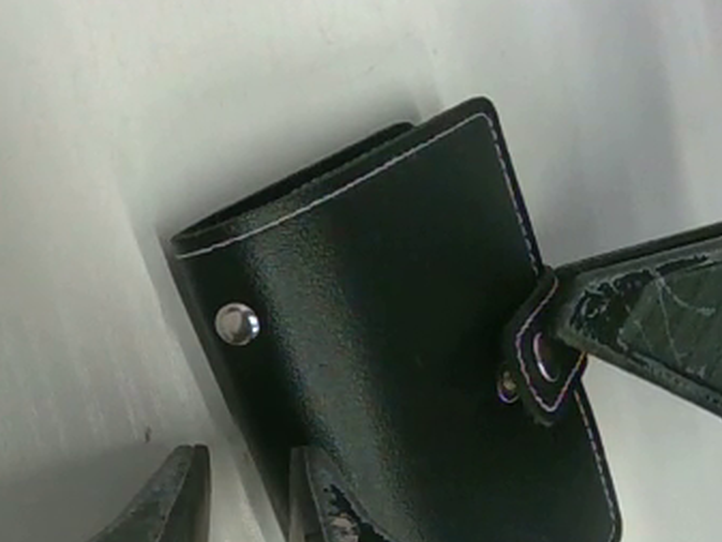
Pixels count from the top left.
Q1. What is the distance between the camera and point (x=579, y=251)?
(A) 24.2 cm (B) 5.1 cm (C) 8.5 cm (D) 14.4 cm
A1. A

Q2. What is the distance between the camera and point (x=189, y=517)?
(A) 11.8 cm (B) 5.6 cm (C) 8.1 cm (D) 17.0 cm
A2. A

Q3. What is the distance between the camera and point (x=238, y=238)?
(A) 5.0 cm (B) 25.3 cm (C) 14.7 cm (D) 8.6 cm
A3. C

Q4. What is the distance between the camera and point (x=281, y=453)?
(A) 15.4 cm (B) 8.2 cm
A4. A

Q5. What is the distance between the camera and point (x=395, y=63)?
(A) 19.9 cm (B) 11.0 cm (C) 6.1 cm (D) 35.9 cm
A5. A

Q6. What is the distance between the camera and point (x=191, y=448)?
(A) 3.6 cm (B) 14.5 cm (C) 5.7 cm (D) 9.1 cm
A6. B

